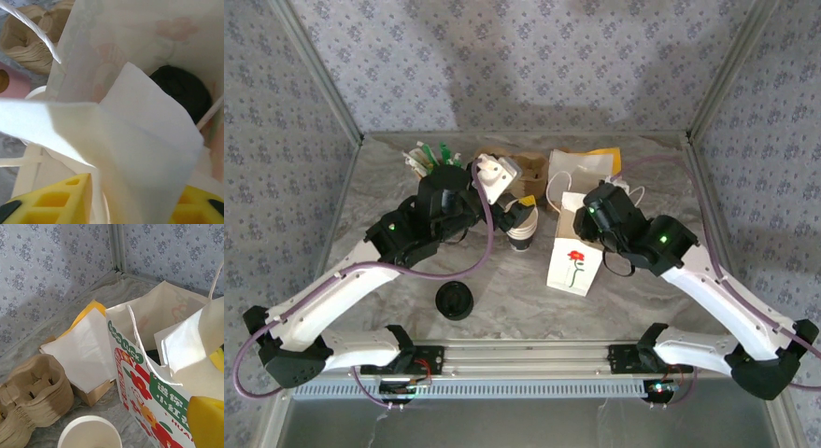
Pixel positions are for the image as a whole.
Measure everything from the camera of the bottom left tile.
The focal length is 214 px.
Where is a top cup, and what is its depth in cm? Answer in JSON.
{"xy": [90, 440], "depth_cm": 35.1}
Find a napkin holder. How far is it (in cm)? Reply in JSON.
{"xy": [81, 351], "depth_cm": 55.0}
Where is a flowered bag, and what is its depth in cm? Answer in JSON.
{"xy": [151, 389], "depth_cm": 27.0}
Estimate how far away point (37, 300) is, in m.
0.700
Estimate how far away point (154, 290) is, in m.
0.317
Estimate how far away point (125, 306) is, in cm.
30.2
